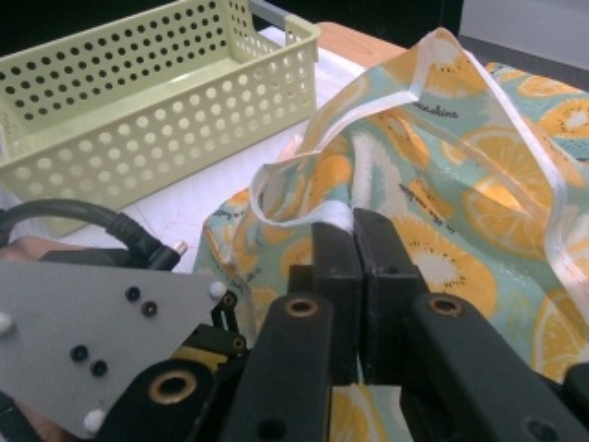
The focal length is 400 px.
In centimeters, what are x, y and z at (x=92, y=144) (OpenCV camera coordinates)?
(-15.0, -5.7, 30.3)

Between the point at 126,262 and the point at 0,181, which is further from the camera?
the point at 0,181

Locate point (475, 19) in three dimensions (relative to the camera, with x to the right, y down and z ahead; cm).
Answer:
(76.6, -85.2, 164.4)

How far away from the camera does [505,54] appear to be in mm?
1619

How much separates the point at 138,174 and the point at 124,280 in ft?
0.737

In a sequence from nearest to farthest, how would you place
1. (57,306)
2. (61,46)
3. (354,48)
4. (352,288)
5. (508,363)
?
(508,363)
(352,288)
(57,306)
(61,46)
(354,48)

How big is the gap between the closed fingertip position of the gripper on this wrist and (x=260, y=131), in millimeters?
292

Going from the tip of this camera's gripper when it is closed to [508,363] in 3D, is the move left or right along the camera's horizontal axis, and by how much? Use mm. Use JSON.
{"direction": "right", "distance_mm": 17}

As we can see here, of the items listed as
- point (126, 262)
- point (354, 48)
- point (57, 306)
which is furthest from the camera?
point (354, 48)

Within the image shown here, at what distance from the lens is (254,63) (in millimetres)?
336

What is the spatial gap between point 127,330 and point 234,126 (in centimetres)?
25.8

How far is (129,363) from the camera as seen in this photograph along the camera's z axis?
0.138m

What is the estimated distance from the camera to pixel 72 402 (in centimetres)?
12.7

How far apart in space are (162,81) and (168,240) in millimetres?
267

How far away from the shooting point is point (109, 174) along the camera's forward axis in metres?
0.326

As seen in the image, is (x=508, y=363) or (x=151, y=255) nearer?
(x=508, y=363)

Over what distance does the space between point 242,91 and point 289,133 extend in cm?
7.0

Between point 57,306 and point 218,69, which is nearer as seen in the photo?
point 57,306

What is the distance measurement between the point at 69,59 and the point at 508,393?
1.677 feet

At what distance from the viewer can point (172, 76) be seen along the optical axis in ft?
1.648

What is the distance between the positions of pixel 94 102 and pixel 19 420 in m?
0.412

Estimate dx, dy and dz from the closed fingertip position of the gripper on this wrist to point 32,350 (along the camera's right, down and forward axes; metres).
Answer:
(-0.088, 0.030, 0.004)

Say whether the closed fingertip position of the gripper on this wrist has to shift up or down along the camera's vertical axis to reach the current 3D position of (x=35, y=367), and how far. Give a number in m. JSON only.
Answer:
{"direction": "down", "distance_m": 0.035}

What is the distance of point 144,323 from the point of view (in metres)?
0.141

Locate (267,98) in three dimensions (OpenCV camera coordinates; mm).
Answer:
(-24, -112, 366)

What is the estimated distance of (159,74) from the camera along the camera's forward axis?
19.44 inches

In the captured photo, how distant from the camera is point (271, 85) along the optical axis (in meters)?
0.359
